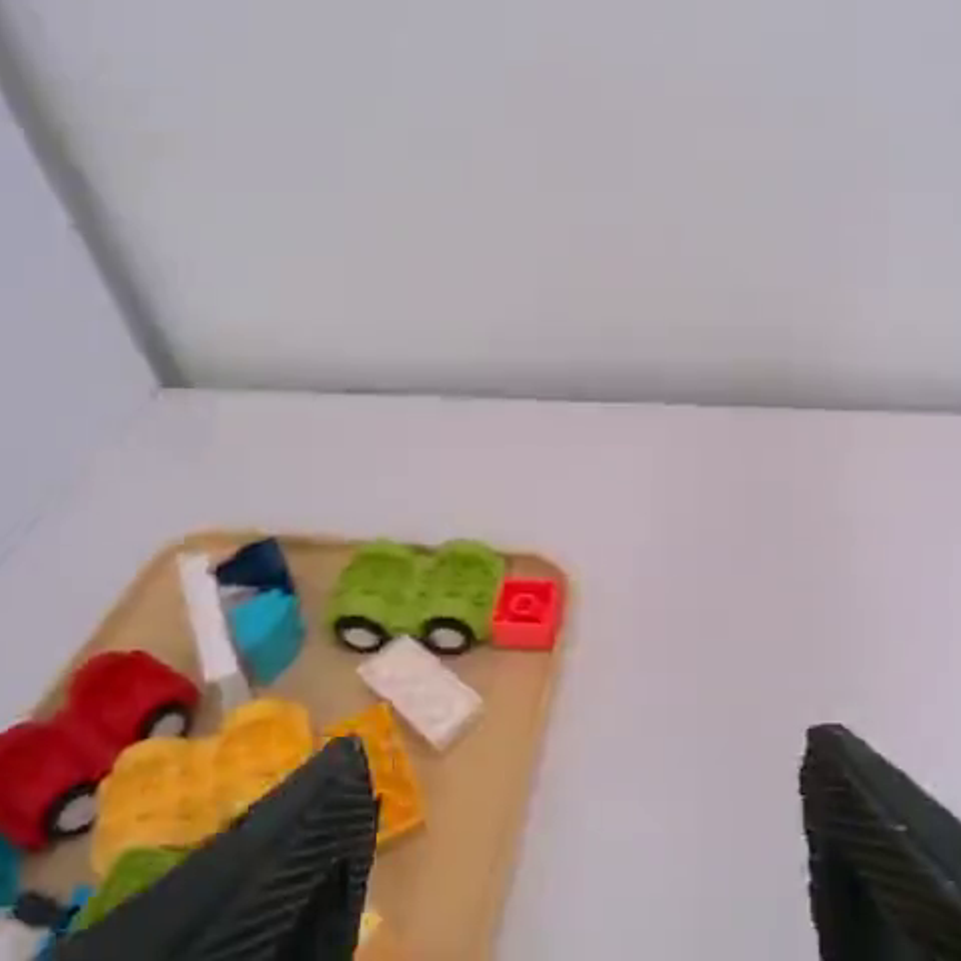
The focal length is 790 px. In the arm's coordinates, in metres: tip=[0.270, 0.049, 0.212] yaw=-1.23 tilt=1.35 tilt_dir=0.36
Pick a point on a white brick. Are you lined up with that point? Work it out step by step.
White brick: at (423, 691)
Where the gripper would land if it went straight down: below the image
Error right in the image: about -0.103 m
Error up in the image: about 0.189 m
Image right, in the arm's axes = (cos(yaw), sin(yaw)) = (cos(-1.23), sin(-1.23)) = (0.334, -0.942)
Image up, in the arm's axes = (-sin(yaw), cos(yaw)) = (0.942, 0.334)
Move = error right * image right + error up * image up = -0.103 * (0.334, -0.942) + 0.189 * (0.942, 0.334) = (0.144, 0.160) m
Goal = tip + move = (0.270, 0.049) + (0.144, 0.160) = (0.414, 0.209) m
Length of the move = sqrt(0.144^2 + 0.160^2) = 0.215 m
Lined up (within 0.02 m)? 0.215 >= 0.02, so no
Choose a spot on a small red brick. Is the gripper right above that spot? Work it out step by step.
Small red brick: at (525, 611)
Where the gripper would land if it went straight down: below the image
Error right in the image: about -0.053 m
Error up in the image: about 0.235 m
Image right, in the arm's axes = (cos(yaw), sin(yaw)) = (cos(-1.23), sin(-1.23)) = (0.334, -0.942)
Image up, in the arm's axes = (-sin(yaw), cos(yaw)) = (0.942, 0.334)
Move = error right * image right + error up * image up = -0.053 * (0.334, -0.942) + 0.235 * (0.942, 0.334) = (0.204, 0.128) m
Goal = tip + move = (0.270, 0.049) + (0.204, 0.128) = (0.474, 0.177) m
Length of the move = sqrt(0.204^2 + 0.128^2) = 0.241 m
Lined up (within 0.02 m)? 0.241 >= 0.02, so no
